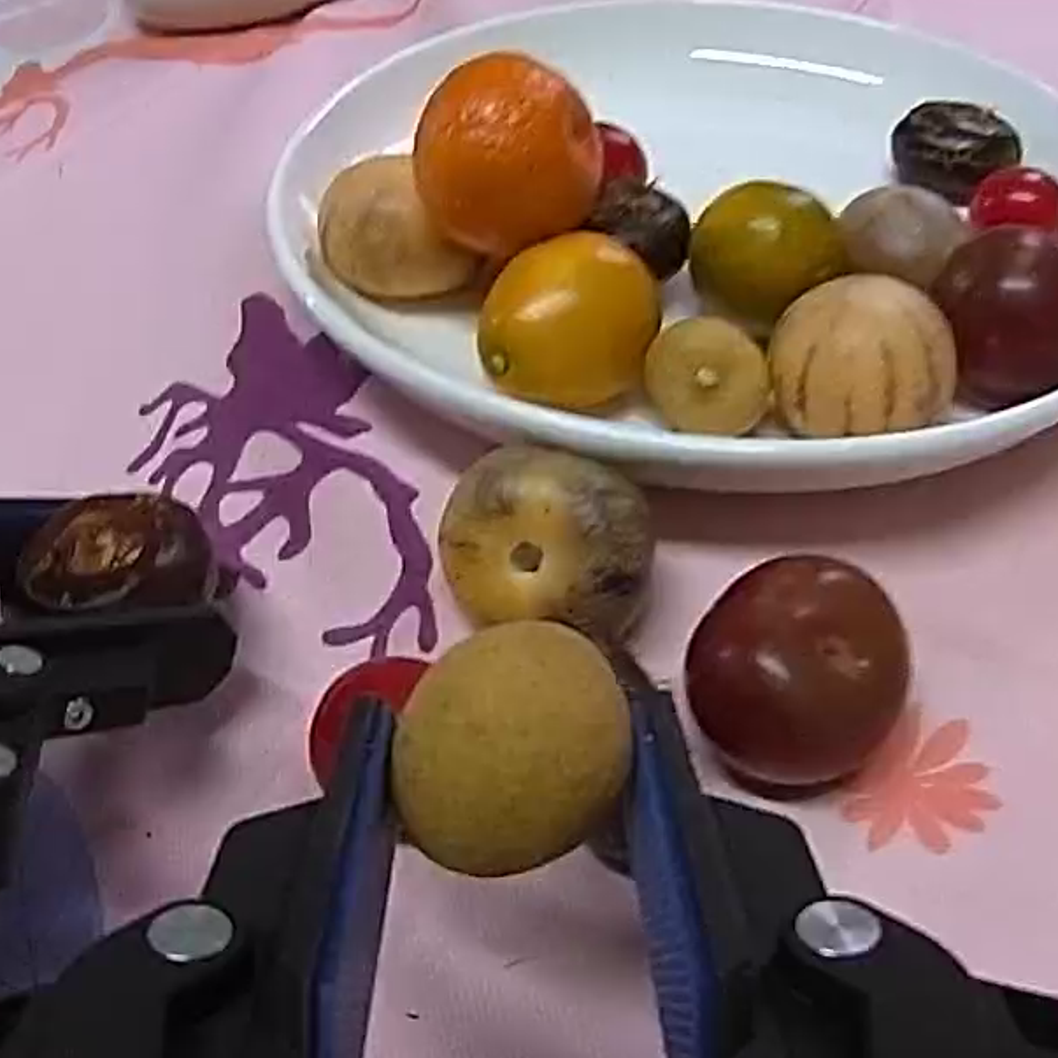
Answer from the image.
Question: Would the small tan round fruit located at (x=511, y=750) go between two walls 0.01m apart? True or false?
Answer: False.

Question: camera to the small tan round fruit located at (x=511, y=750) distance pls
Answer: 10.4cm.

